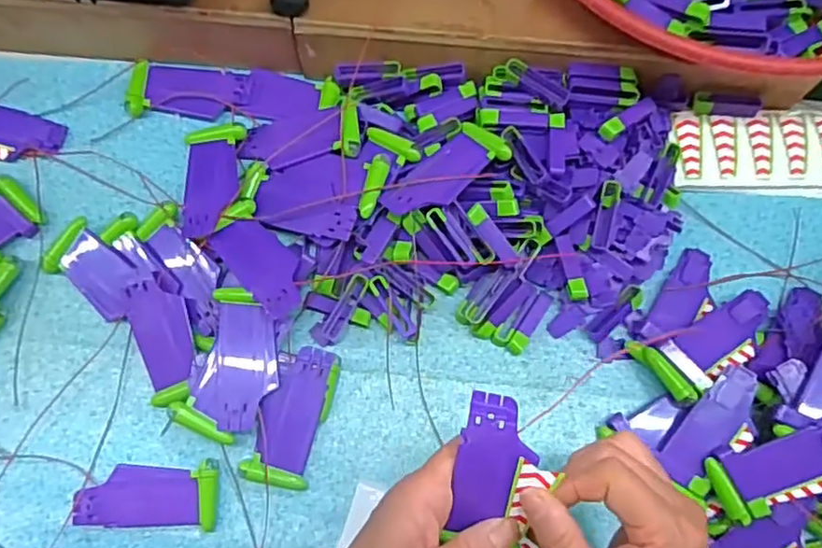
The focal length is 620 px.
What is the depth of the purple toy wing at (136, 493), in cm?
39.0
